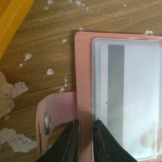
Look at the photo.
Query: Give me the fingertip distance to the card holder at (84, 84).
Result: 0.033 m.
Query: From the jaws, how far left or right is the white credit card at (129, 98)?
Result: 0.033 m right.
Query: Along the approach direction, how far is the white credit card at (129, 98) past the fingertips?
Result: 0.015 m.
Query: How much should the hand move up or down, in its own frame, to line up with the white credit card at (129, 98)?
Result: 0.018 m up.
